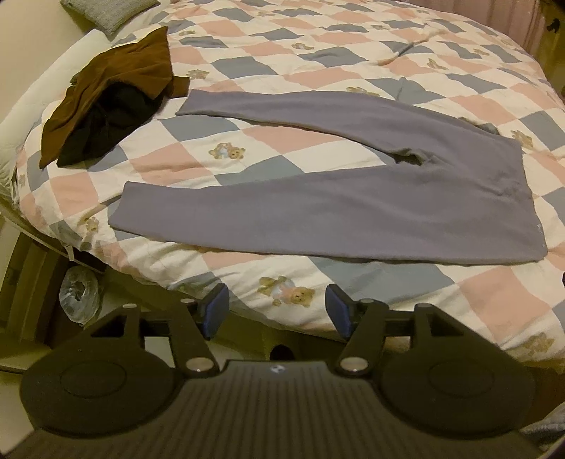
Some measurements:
Is the spot at pixel (463, 161) nearer the camera than the spot at pixel (317, 18), or is it the reverse?

the spot at pixel (463, 161)

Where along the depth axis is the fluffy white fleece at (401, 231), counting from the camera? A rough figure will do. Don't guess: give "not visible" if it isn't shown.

not visible

Who's farther from the camera here, the checked quilt at (317, 71) or the spot at pixel (212, 259)? Don't guess: give "not visible" if it isn't shown.

the checked quilt at (317, 71)

